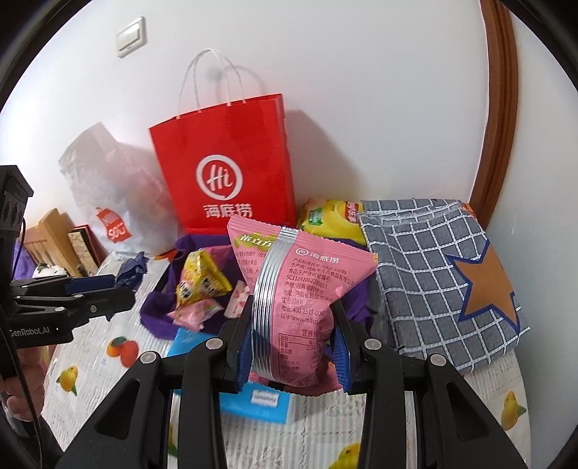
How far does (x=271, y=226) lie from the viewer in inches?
4.56

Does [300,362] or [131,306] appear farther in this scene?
[131,306]

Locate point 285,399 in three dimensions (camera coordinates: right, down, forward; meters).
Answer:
(-0.007, 0.148, 0.177)

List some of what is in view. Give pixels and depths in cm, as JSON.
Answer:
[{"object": "blue packet", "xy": [134, 269], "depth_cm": 13.6}, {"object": "pink snack packet", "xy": [300, 289], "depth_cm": 9.0}, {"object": "yellow chip bag", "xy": [332, 217], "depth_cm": 41.6}, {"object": "grey checked fabric bag", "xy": [441, 274], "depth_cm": 30.8}]

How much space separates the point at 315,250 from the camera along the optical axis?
0.339 ft

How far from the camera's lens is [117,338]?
27.9cm

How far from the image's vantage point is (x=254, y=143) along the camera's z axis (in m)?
0.297

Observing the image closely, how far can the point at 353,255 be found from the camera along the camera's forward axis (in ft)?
0.348

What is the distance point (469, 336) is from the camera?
22.3 centimetres

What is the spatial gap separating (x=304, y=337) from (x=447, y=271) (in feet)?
1.125

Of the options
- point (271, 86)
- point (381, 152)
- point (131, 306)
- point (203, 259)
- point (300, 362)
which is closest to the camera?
point (300, 362)

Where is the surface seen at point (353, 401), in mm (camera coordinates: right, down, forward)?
(72, 185, 210)

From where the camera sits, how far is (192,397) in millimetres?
48

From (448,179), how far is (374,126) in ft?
0.731

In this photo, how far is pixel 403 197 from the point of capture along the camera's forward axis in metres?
0.458

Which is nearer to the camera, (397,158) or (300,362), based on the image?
(300,362)

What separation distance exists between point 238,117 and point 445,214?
0.399 meters

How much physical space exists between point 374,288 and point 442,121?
1.220 feet
